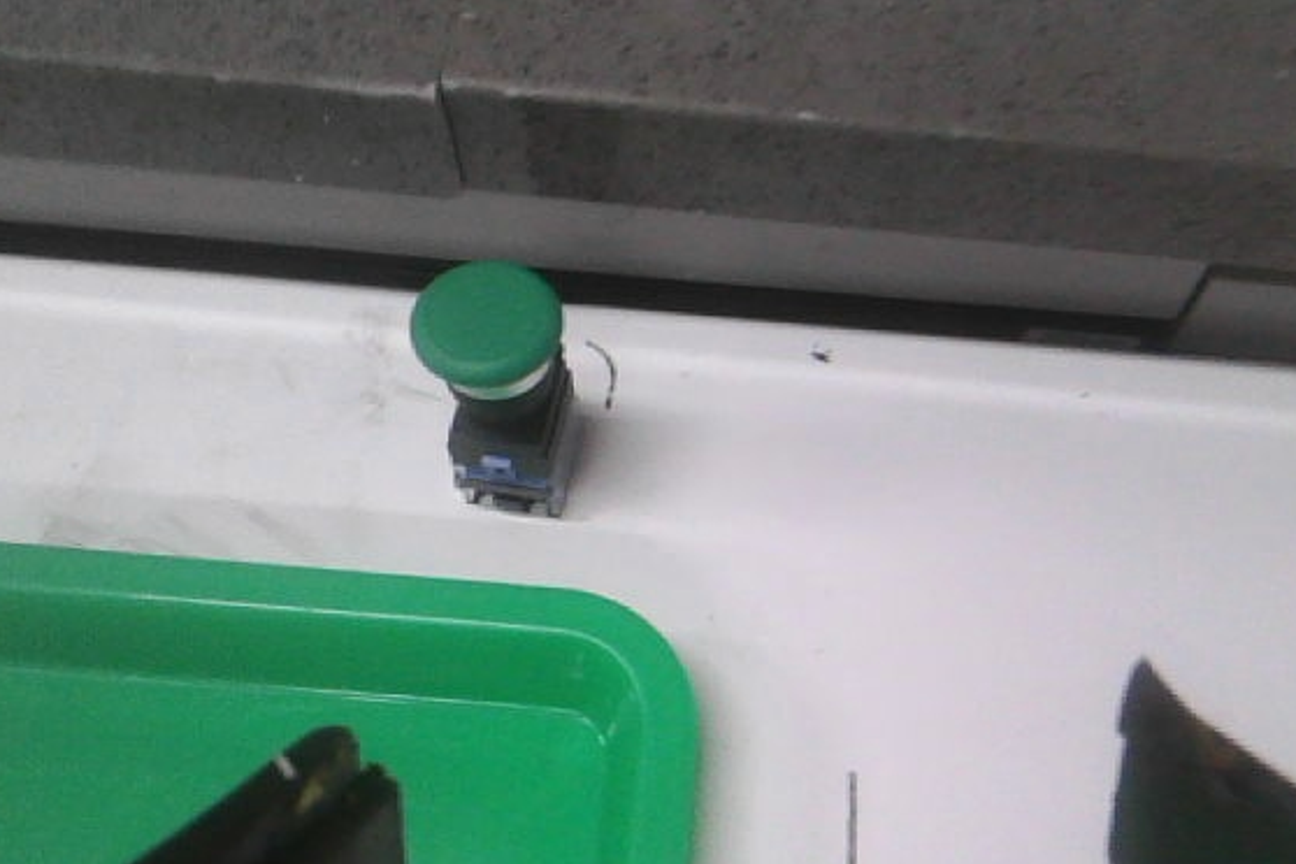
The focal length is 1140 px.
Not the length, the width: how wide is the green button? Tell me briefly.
I'd put it at 1.4 inches.
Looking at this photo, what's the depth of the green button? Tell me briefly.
Estimated at 11.2 inches.
